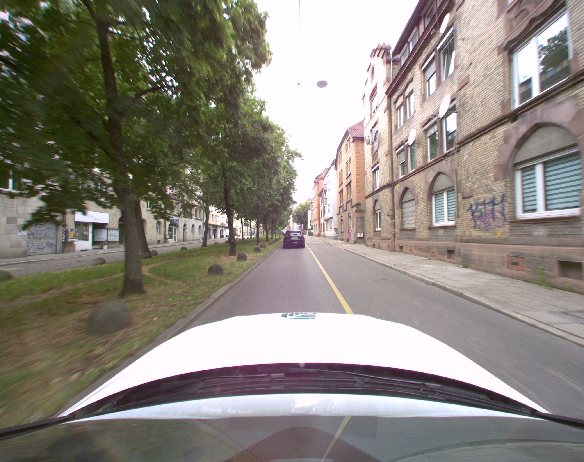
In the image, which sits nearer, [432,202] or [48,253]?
[432,202]

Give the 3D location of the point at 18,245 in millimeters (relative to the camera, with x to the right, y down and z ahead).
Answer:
(-18444, 1037, 14534)

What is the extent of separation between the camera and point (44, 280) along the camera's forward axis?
20.9 feet

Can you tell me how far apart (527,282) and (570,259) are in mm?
1098

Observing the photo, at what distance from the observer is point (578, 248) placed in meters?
4.95

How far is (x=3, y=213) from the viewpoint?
13821 millimetres

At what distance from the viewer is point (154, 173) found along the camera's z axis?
688 cm

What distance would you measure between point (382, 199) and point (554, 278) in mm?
11334

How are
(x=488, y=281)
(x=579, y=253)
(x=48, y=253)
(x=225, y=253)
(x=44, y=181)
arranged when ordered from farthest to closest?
(x=48, y=253), (x=225, y=253), (x=488, y=281), (x=579, y=253), (x=44, y=181)

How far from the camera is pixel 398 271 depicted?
8.60 metres

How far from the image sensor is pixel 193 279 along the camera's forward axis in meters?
6.47

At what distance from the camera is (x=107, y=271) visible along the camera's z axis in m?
7.84

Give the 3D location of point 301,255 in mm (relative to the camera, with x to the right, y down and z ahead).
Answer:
(334, 1575, 13299)

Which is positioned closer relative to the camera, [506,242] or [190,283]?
[190,283]

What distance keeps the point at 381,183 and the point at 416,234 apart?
5.60 metres

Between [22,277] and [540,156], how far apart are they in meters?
16.4

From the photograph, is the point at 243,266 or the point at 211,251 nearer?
the point at 243,266

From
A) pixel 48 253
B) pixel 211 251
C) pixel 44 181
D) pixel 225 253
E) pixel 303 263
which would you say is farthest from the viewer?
pixel 48 253

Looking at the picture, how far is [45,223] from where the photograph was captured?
3.78 m

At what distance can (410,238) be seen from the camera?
12.9 meters

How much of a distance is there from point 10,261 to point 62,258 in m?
2.33

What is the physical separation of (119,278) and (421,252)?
42.8 feet

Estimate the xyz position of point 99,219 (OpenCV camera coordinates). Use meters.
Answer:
(-18.45, -0.96, 20.45)
